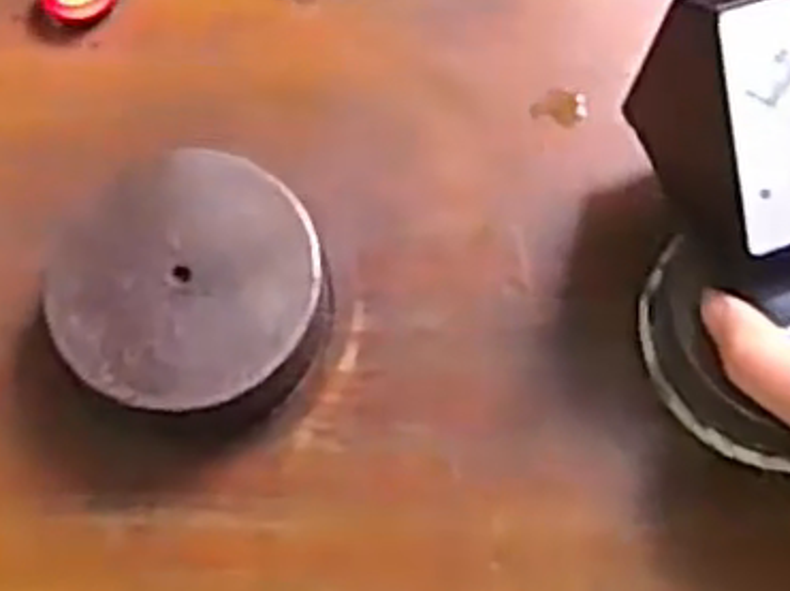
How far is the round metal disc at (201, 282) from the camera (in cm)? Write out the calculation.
Opposite edges: (40, 289), (328, 289)
Physical span ≈ 10.1 cm
Span in the image = 328 − 40 = 288 px
Focal length ≈ 1350 px
Depth = focal length × physical span / span in the image = 1350 × 10.1 / 288 = 47.3 cm
